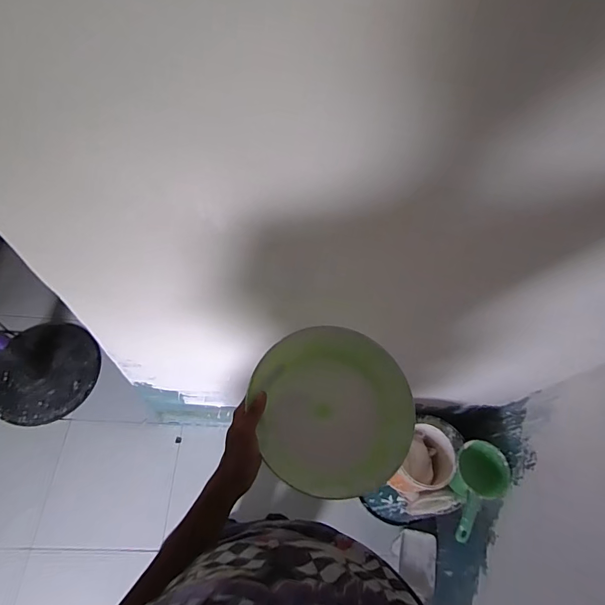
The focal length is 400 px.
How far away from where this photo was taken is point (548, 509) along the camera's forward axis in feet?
3.080

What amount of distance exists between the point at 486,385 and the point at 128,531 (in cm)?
130.0

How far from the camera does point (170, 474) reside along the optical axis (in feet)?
4.818

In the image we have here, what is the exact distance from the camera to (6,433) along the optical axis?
4.845 feet

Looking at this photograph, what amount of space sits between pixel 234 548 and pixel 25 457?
1491 mm

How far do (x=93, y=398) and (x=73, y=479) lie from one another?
0.291 meters

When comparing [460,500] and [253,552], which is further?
[460,500]

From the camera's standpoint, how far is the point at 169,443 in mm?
1490

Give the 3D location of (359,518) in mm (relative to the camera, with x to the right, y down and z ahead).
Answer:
(204, 776, 1426)

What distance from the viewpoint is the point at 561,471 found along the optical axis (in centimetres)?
91.4

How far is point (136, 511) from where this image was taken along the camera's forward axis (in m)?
1.420

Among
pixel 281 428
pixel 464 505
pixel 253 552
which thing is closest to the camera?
pixel 253 552

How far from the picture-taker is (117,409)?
5.055 ft

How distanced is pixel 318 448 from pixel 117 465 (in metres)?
1.266

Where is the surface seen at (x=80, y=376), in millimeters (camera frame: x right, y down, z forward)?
(-877, 291, 1569)

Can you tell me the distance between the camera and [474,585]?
1.113m

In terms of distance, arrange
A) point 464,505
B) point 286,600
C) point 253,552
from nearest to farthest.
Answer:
point 286,600
point 253,552
point 464,505

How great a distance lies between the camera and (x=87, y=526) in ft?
4.592

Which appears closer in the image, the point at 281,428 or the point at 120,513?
the point at 281,428

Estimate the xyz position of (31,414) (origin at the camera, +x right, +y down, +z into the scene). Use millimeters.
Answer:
(-1023, 422, 1496)

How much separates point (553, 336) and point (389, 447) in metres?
0.615

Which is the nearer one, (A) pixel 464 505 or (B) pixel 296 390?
(B) pixel 296 390

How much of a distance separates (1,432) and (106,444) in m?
0.388
